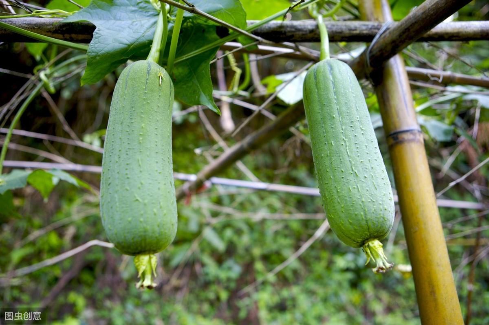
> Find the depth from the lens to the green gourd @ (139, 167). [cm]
40.1
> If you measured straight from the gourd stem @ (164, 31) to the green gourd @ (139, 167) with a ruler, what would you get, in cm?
16.2
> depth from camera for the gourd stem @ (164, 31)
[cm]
47.1
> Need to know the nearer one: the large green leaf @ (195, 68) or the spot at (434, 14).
spot at (434, 14)
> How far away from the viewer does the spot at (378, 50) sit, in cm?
53.1
